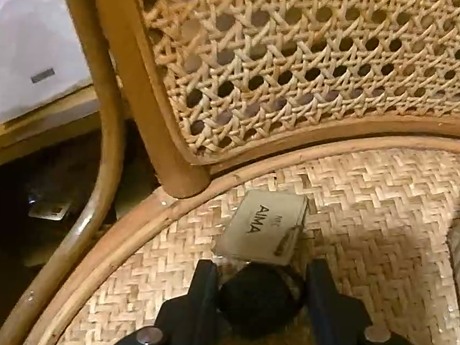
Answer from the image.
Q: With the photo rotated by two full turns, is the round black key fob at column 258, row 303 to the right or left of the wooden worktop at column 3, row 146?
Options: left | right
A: right
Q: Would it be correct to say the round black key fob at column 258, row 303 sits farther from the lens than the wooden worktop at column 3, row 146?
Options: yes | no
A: no
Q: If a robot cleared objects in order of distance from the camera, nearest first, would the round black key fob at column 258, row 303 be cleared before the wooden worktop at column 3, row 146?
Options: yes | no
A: yes
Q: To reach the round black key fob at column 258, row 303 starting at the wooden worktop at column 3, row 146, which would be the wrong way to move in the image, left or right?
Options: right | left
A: left
